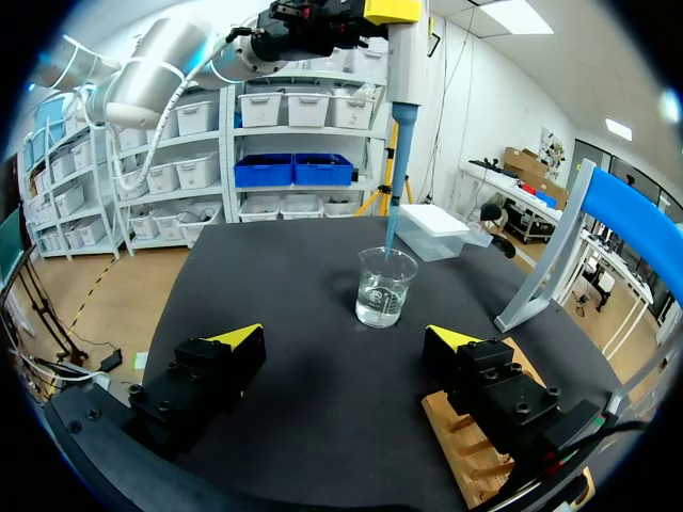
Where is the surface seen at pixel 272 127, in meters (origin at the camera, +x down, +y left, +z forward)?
(-0.806, 0.488, 1.282)

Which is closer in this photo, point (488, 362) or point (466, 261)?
point (488, 362)

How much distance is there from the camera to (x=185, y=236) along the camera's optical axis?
4.567 ft

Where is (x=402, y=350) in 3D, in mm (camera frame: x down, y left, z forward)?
(118, -66, 239)

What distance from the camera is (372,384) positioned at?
19.9cm

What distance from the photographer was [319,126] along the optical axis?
1340 millimetres

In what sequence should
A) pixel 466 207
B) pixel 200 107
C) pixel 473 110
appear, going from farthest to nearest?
pixel 466 207
pixel 473 110
pixel 200 107

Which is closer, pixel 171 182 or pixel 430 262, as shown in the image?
pixel 430 262

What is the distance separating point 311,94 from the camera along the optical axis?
1172mm

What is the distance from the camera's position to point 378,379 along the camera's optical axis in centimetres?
20.5

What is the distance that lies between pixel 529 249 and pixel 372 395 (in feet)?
10.481

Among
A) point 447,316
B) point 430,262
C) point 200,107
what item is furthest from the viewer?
point 200,107

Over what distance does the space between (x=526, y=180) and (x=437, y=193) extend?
4.583 ft

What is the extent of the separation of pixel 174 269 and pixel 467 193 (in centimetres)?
323.0

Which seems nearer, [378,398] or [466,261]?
[378,398]

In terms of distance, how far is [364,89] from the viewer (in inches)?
45.93

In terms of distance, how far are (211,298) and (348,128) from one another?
4.863 ft

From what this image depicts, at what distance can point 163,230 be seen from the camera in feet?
4.672

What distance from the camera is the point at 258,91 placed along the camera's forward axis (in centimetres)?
144.9

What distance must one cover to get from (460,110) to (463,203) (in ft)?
3.913

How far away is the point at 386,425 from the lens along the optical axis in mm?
159

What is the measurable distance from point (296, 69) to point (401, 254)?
1546 mm

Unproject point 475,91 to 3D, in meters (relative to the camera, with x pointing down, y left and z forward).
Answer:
(-1.926, -1.575, 1.899)
